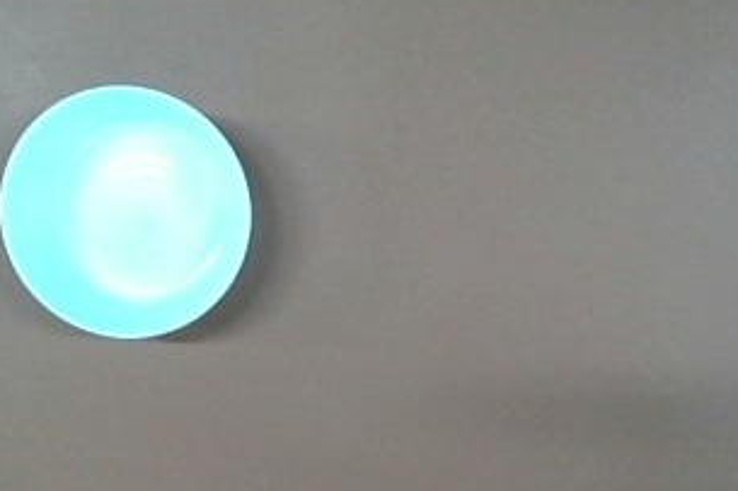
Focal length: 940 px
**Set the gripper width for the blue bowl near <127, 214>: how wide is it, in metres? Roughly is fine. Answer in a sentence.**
Width-wise, the blue bowl near <127, 214> comes in at 0.12 metres.

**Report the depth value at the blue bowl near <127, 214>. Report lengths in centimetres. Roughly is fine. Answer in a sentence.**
The blue bowl near <127, 214> appears at a camera distance of 48 centimetres.

